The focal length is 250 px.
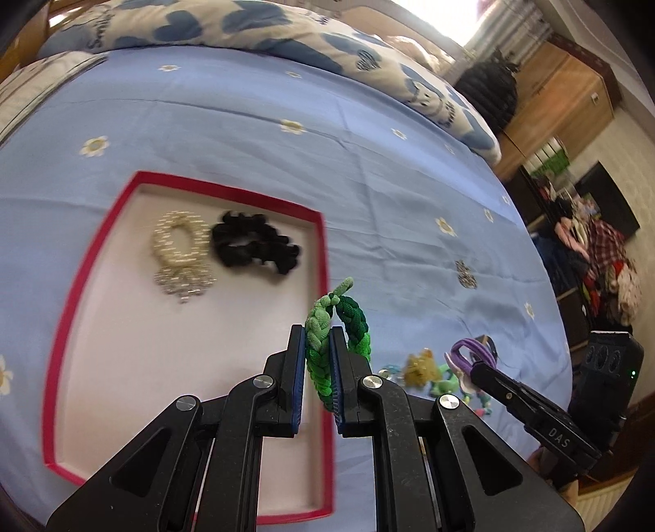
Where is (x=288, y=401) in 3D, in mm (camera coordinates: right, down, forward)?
(-9, 42, 73)

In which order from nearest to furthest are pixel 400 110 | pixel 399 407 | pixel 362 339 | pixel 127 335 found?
pixel 399 407
pixel 362 339
pixel 127 335
pixel 400 110

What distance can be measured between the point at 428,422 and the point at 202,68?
0.670 metres

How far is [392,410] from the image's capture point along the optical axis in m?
0.065

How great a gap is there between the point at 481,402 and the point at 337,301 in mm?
302

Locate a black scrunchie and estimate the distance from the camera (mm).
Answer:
(256, 247), 223 mm

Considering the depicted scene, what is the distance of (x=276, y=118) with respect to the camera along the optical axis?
0.382 metres

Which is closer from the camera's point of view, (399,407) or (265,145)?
(399,407)

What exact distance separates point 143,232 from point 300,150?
0.258 metres

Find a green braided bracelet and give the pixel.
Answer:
[327, 327]

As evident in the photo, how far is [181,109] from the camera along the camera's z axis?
306 millimetres

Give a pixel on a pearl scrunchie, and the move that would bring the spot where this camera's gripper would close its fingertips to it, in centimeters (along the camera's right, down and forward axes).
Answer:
[180, 241], offset (-12.7, -6.1, 8.2)

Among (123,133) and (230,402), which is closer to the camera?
(230,402)

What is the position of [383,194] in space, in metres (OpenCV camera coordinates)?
(0.111, -0.122, 0.388)

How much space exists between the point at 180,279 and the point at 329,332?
14.4 centimetres

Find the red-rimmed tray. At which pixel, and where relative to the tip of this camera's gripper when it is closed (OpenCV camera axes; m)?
(318,229), offset (0.004, -0.078, 0.139)

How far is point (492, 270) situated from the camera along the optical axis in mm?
449

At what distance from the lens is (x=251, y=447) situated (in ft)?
0.166

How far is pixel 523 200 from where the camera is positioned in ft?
4.841

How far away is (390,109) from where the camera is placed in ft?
2.158

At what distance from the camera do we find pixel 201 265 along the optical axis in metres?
0.207
